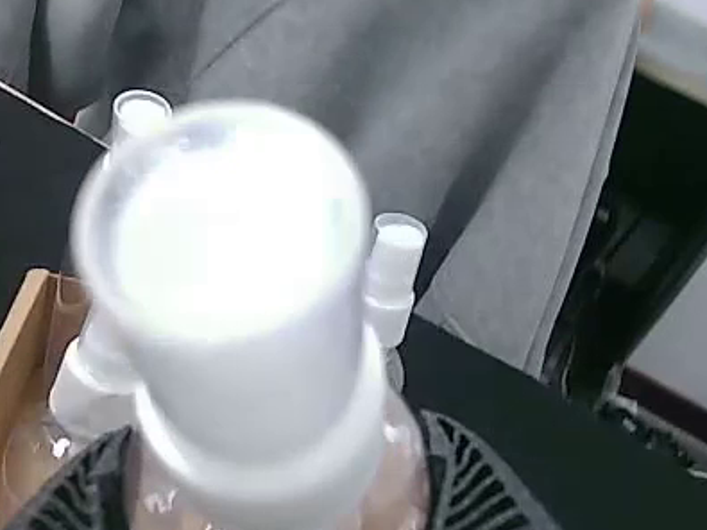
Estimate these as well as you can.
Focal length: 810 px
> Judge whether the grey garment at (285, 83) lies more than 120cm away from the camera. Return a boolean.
False
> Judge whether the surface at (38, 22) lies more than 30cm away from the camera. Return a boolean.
True
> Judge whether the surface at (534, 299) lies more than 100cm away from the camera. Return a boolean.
False
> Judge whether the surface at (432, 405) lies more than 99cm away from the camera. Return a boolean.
False
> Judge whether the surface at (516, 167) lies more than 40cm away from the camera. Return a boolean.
True
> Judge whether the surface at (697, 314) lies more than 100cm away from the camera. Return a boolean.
True
